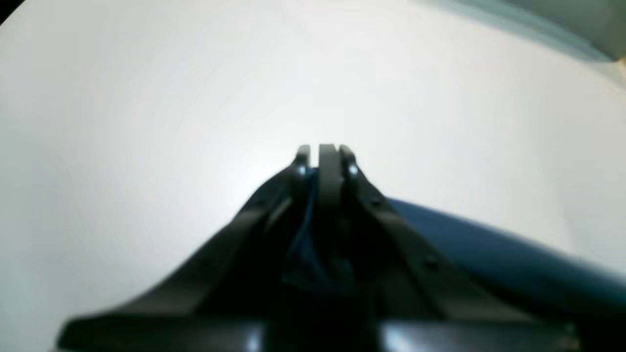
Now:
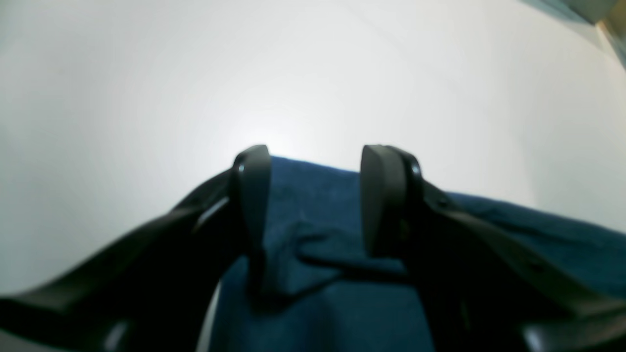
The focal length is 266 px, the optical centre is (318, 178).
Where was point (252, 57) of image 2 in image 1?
[242, 141]
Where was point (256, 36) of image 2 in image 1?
[248, 113]
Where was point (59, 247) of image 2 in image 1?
out of view
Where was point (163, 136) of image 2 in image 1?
[125, 260]
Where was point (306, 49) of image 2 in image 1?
[306, 126]
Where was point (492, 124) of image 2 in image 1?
[532, 214]
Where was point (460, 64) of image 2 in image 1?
[486, 133]
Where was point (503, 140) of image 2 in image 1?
[548, 235]
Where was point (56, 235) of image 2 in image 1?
out of view
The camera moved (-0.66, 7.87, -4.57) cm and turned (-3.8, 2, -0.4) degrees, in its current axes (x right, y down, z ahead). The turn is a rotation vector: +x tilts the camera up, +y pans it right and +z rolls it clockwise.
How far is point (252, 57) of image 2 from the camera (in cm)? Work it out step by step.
Same point in image 1: (242, 141)
Lens distortion: small
Without the rotation = (242, 141) rotated by (3.8, -2, 0.4) degrees = (231, 122)
Shift in y = 122 - 57 = 65 px
Pixels from centre = 122 - 178 = -56 px
Depth = (focal length × move down - pixels from centre × move ahead) / shift = (266 × 7.87 - (-56) × (-4.57)) / 65 = (2093.42 - 255.92) / 65 = 1837.5 / 65 = 28.3 cm
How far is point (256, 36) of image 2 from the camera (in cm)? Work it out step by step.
Same point in image 1: (248, 113)
Lens distortion: small
Without the rotation = (248, 113) rotated by (3.8, -2, 0.4) degrees = (237, 93)
Shift in y = 93 - 36 = 57 px
Pixels from centre = 93 - 178 = -85 px
Depth = (focal length × move down - pixels from centre × move ahead) / shift = (266 × 7.87 - (-85) × (-4.57)) / 57 = (2093.42 - 388.45) / 57 = 1704.97 / 57 = 29.9 cm
